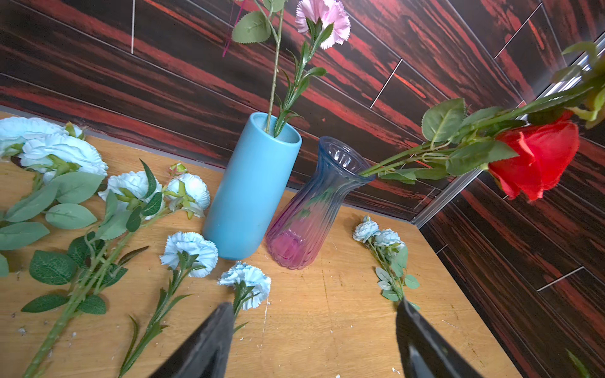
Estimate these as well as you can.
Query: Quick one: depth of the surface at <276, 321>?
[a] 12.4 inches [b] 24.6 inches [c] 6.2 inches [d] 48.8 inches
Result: [a] 12.4 inches
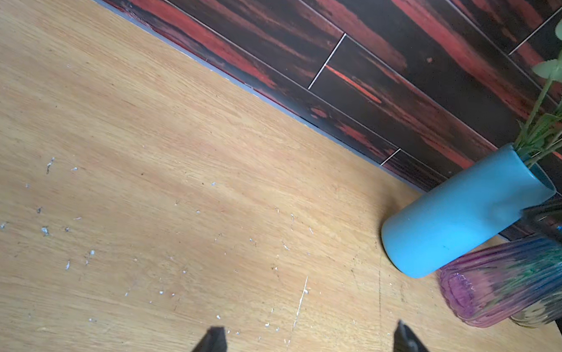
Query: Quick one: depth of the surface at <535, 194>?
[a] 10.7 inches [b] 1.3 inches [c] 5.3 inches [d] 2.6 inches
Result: [a] 10.7 inches
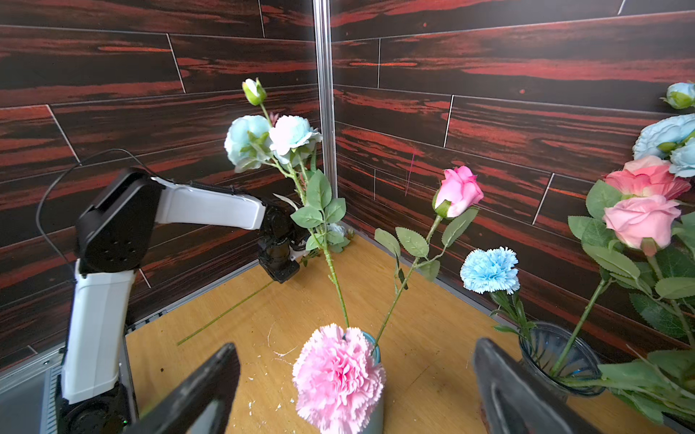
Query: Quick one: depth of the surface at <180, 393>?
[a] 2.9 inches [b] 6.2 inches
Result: [a] 2.9 inches
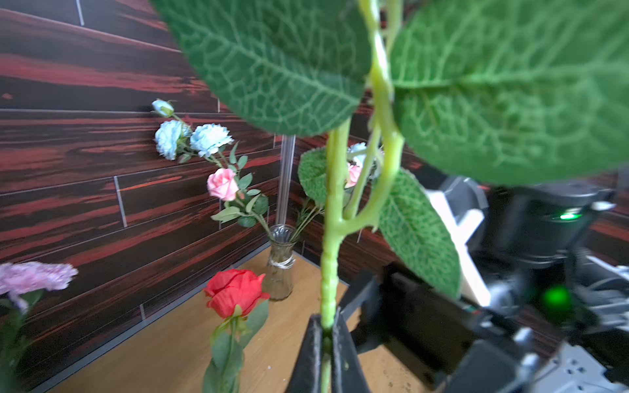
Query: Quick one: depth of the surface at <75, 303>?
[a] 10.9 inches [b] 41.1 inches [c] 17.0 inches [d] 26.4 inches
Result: [c] 17.0 inches
